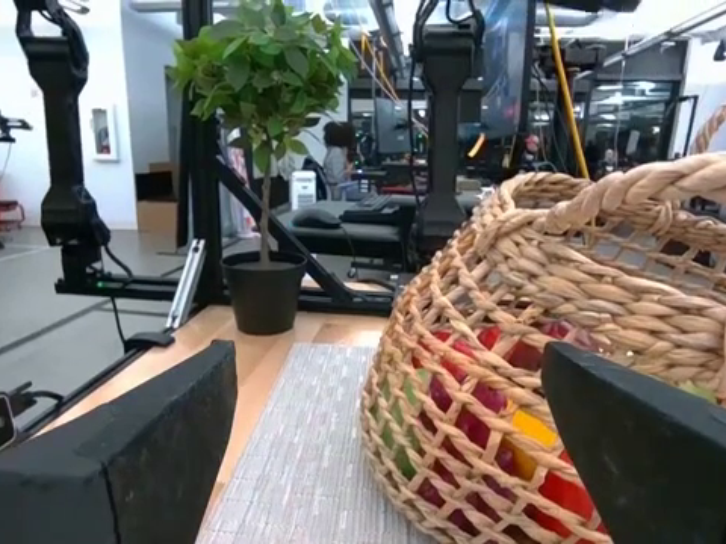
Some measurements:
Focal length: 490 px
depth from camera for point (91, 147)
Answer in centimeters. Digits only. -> 506.9
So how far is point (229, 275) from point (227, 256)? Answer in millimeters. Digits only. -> 57
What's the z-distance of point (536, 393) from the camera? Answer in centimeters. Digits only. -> 23.9
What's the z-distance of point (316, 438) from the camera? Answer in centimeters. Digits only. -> 44.1
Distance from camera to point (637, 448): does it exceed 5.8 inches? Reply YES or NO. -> NO
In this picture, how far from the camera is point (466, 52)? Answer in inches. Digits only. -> 26.4
